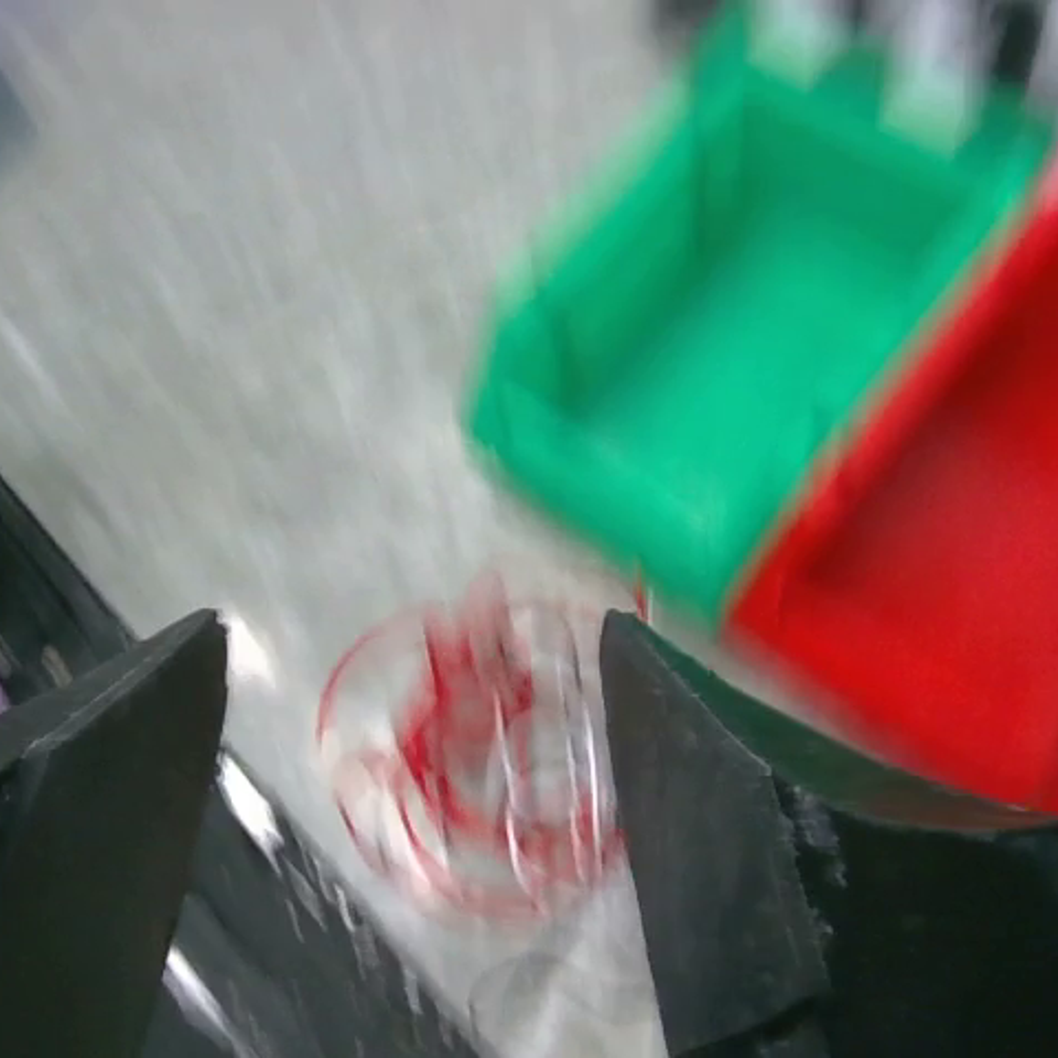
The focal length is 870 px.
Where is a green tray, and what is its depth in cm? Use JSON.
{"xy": [697, 329], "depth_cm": 35.3}
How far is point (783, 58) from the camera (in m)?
0.308
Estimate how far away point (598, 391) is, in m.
0.356
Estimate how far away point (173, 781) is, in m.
0.120
